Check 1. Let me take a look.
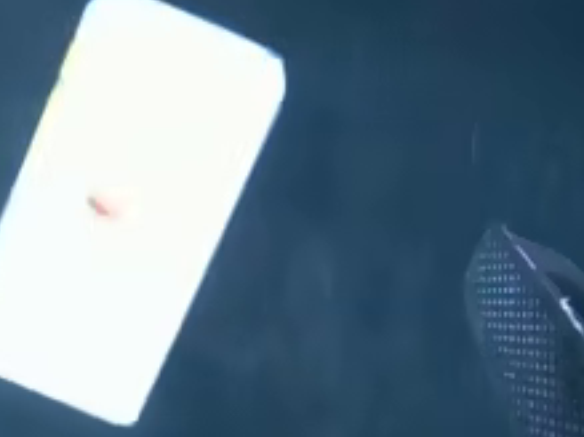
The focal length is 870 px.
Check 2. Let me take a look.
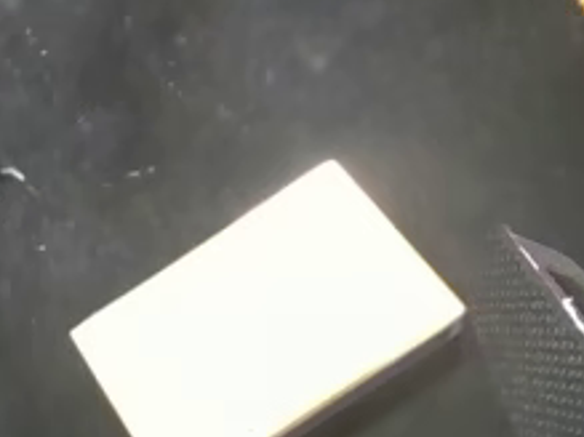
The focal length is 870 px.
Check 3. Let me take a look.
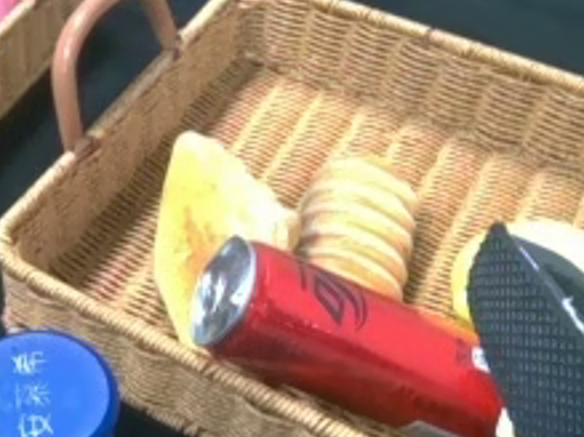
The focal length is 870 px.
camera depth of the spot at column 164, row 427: 434 millimeters
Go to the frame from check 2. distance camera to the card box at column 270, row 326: 254 millimeters
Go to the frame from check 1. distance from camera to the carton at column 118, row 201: 165 millimeters
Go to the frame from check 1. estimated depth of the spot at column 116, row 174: 165 millimeters
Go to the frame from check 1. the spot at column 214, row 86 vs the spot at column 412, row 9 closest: The spot at column 214, row 86
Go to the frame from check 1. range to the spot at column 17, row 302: 163 millimeters
